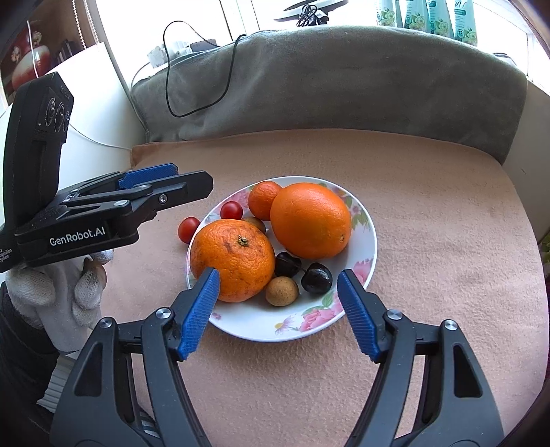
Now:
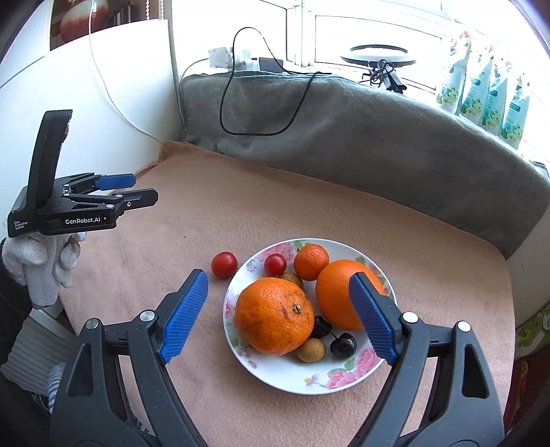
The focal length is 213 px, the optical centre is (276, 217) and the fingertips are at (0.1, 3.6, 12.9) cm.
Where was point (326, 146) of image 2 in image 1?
[266, 95]
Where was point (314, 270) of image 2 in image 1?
[266, 205]
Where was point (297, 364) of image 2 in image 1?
[268, 310]
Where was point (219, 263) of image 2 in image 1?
[184, 229]
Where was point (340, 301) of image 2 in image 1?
[299, 228]
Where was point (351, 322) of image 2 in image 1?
[317, 249]
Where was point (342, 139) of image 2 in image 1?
[278, 84]
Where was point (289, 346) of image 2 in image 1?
[244, 285]
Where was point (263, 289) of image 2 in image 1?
[206, 229]
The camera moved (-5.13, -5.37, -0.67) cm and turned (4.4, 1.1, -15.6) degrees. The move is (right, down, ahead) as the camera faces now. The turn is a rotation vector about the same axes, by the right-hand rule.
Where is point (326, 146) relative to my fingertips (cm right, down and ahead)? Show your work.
In image 1: (266, 95)
Lens distortion: noticeable, but triangulation still works here
With the camera's turn undone = (266, 95) rotated by (-4.4, -1.1, 15.6) degrees = (292, 117)
Parallax in x = 292 - 326 = -34 px
Pixels from centre = 292 - 276 = 16 px
Depth = (focal length * move right - pixels from centre * move ahead) / parallax = (213 * (-5.13) - 16 * (-0.67)) / (-34) = (-1092.69 - (-10.72)) / (-34) = -1081.97 / (-34) = 31.8 cm
Right of the camera ≈ 8.0 cm
Down from the camera ≈ -11.3 cm
From the fingertips = (right, down, depth) - fingertips = (8.0, -11.3, 31.8) - (0.1, 3.6, 12.9) = (7.9, -14.9, 18.9) cm
Between the fingers? no
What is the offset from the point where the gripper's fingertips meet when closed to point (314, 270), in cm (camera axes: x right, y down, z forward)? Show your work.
In image 1: (266, 205)
Lens distortion: small
With the camera's turn undone = (266, 205) rotated by (-4.4, -1.1, 15.6) degrees = (263, 218)
Parallax in y = 218 - 270 = -52 px
Pixels from centre = 218 - 217 = 1 px
Depth = (focal length * move down - pixels from centre * move ahead) / parallax = (213 * (-5.37) - 1 * (-0.67)) / (-52) = (-1143.81 - (-0.67)) / (-52) = -1143.14 / (-52) = 22.0 cm
Right of the camera ≈ 4.0 cm
Down from the camera ≈ 5.7 cm
From the fingertips = (right, down, depth) - fingertips = (4.0, 5.7, 22.0) - (0.1, 3.6, 12.9) = (3.9, 2.1, 9.1) cm
Between the fingers? no
